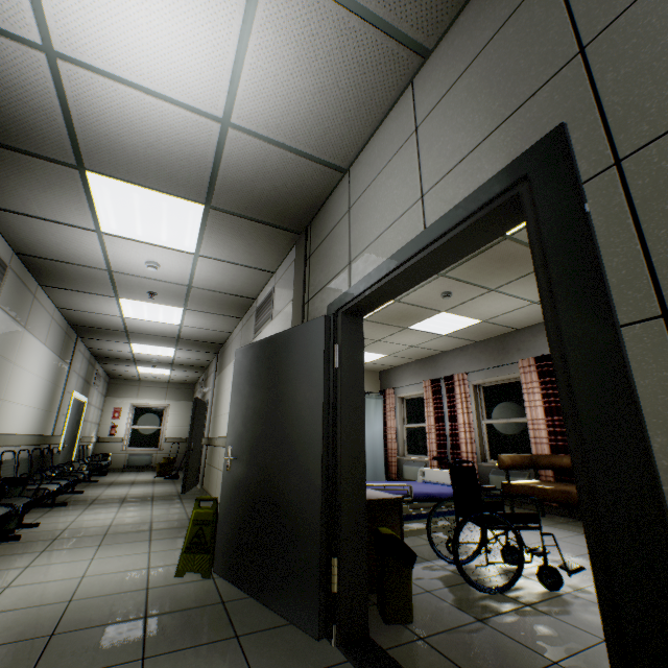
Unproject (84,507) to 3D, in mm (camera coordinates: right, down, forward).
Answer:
(-4286, 2980, 5727)

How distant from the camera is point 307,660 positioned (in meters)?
1.81

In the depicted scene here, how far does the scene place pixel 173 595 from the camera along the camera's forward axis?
2.55 meters

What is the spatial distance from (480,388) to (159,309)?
6727 mm

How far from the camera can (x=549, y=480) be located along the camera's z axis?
5465 mm

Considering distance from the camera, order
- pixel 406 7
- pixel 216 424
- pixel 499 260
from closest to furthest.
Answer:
pixel 406 7, pixel 499 260, pixel 216 424

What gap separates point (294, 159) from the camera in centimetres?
269

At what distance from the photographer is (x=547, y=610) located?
2387 millimetres

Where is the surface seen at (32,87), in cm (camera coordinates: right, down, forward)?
(-194, -159, 216)

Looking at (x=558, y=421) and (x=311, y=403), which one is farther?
(x=558, y=421)

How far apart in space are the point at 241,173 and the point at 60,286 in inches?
157

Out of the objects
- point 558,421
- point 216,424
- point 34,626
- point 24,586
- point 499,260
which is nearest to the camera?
point 34,626

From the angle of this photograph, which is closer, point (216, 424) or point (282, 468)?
point (282, 468)

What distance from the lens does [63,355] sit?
6.62 meters

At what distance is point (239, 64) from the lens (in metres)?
2.02

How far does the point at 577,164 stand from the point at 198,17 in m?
2.03

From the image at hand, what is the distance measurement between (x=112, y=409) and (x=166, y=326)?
26.4 ft

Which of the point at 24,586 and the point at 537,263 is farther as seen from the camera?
the point at 24,586

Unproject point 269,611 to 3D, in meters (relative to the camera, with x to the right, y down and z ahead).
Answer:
(-0.45, 1.93, 2.33)

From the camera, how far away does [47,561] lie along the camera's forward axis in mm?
3234

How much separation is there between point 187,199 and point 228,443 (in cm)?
236

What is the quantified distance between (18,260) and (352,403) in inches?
187

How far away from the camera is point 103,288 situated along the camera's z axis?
504cm
